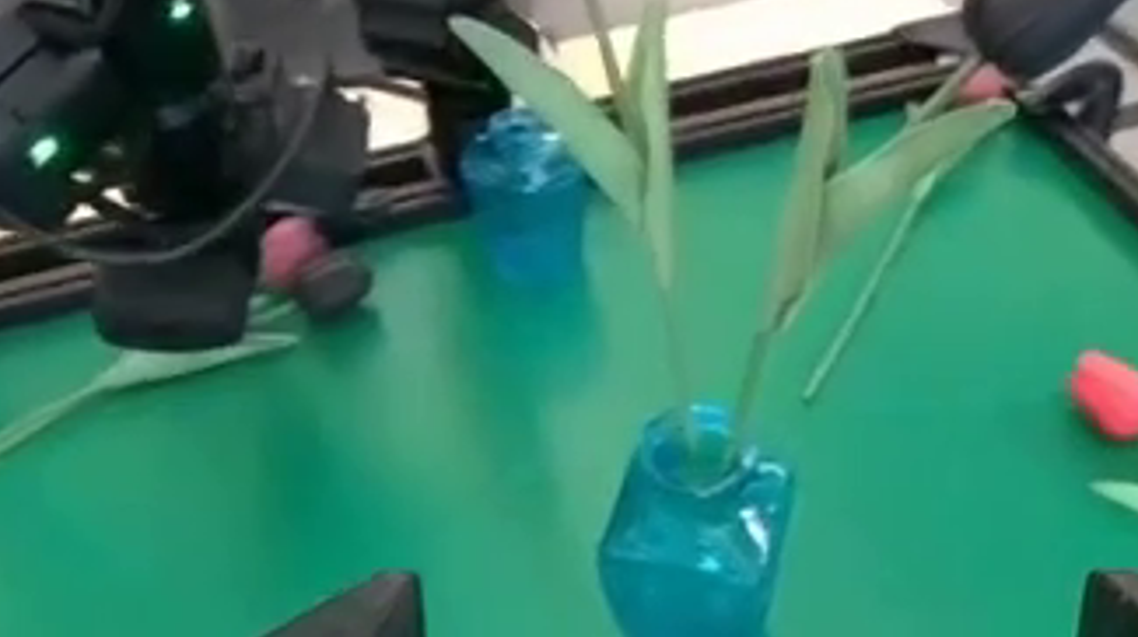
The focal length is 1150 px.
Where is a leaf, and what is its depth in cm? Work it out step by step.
Position in the image: (530, 78)
Endpoints: (481, 21), (643, 195)
Apparent size = sqrt((643 - 481)^2 + (195 - 21)^2) = 238 px
True size: about 7.5 cm
Distance from the camera = focal length * true size / apparent size = 1150 * 7.5 / 238 = 36.2 cm
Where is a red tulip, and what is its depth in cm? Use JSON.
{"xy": [1122, 404], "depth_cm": 57.2}
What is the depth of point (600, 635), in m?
0.523
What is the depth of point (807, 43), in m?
0.846
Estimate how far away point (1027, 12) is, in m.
0.302
